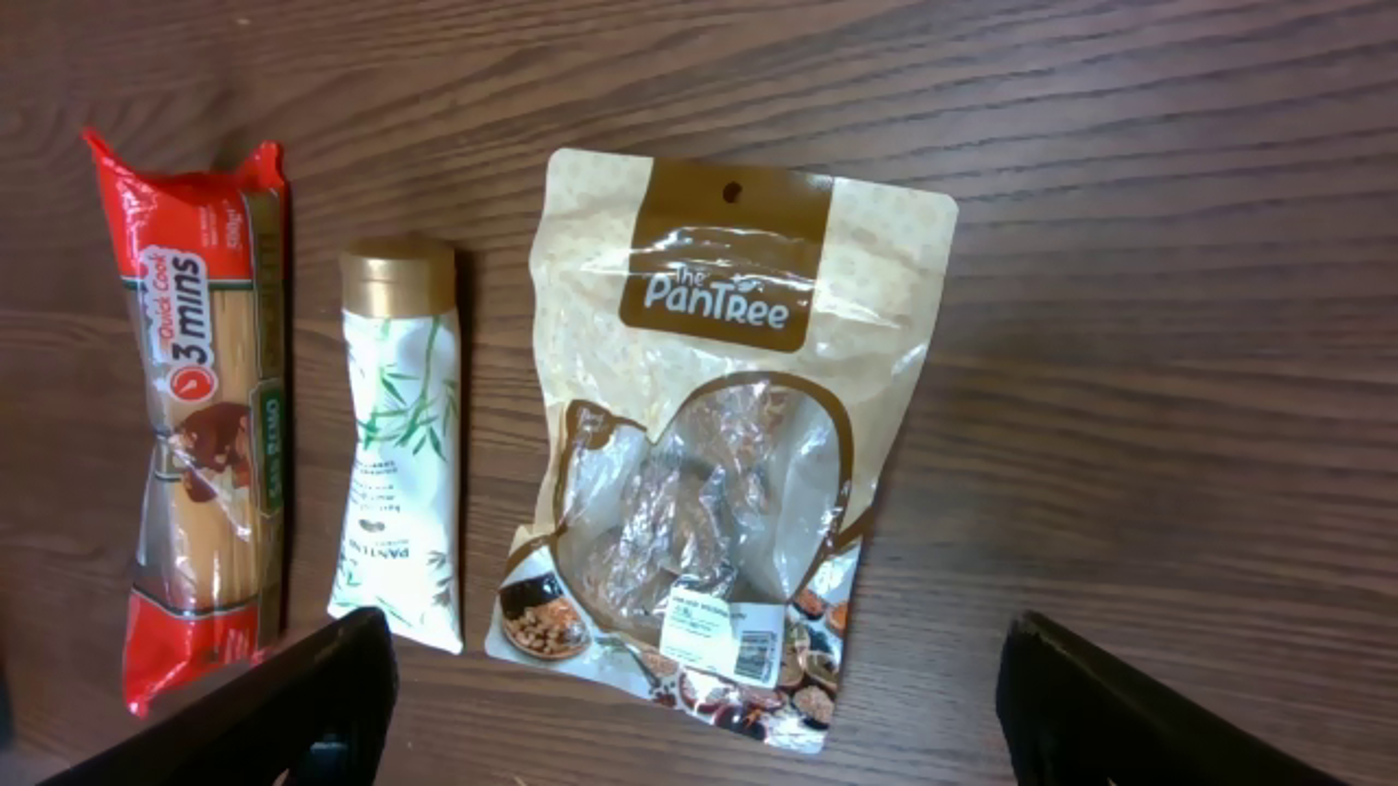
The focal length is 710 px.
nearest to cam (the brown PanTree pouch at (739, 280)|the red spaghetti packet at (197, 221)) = the brown PanTree pouch
